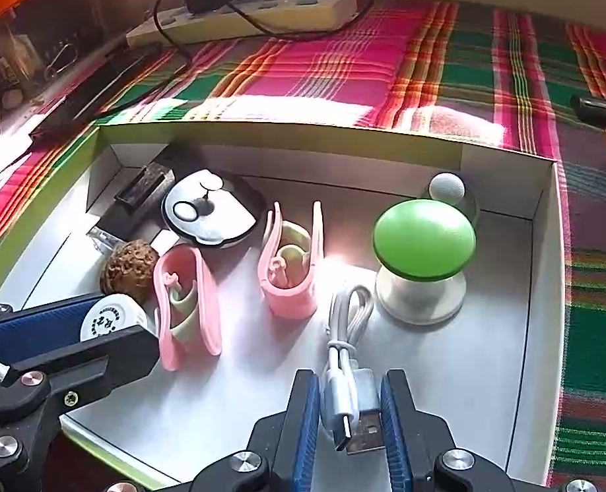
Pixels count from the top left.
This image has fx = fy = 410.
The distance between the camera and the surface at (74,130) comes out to 31 centimeters.
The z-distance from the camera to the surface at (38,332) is 13 centimeters.
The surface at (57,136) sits 31 centimeters from the camera.
